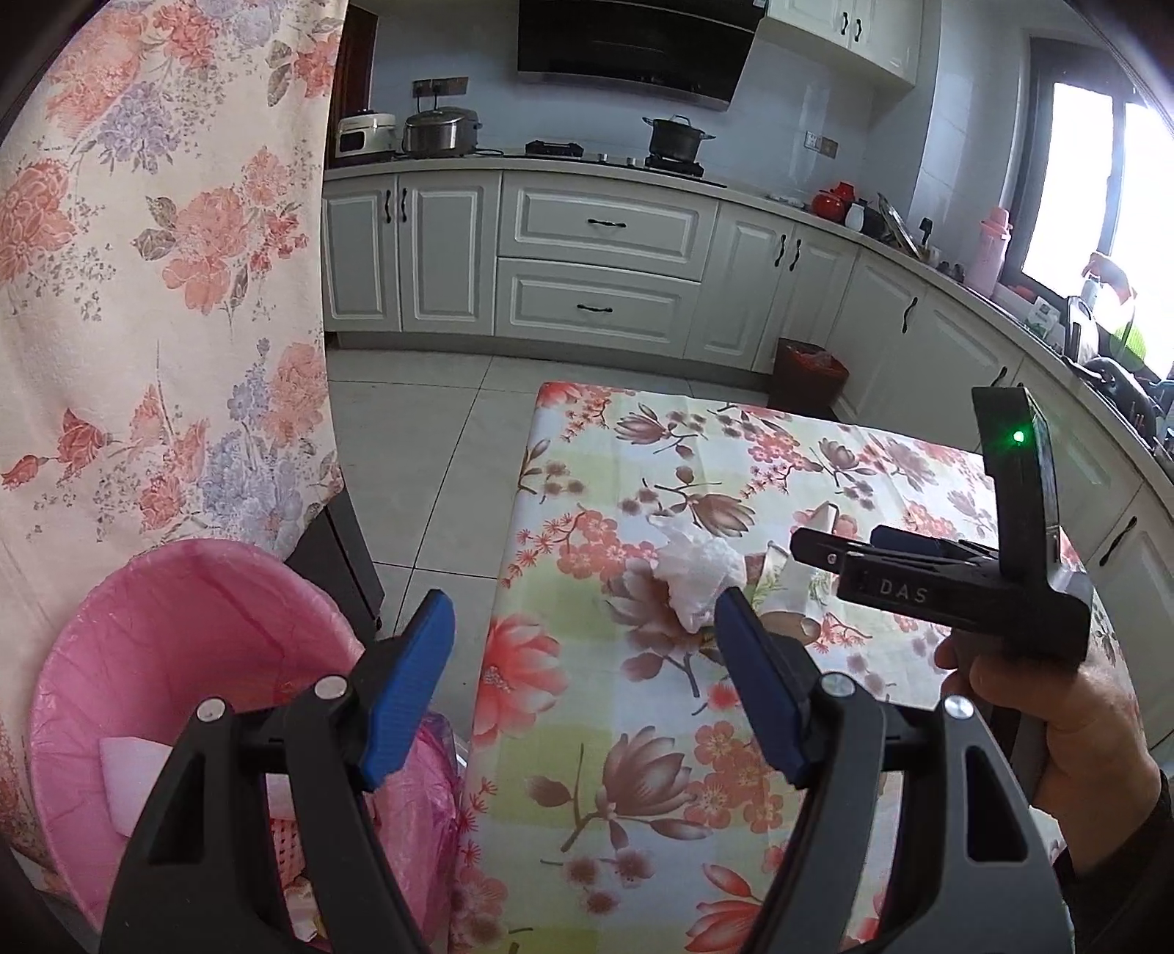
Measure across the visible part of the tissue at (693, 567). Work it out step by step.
True span: about 4.5 cm
Edges: (669, 592), (723, 538)
Apparent span = sqrt((723 - 669)^2 + (592 - 538)^2) = 76 px
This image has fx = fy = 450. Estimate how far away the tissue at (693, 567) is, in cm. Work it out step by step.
Distance from the camera = focal length * true span / apparent span = 450 * 4.5 / 76 = 26.6 cm
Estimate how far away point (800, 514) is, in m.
0.355
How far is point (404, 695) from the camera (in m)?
0.080
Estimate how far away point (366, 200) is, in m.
1.257
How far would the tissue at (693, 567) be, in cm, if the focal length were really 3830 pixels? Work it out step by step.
Distance from the camera = focal length * true span / apparent span = 3830 * 4.5 / 76 = 226.8 cm
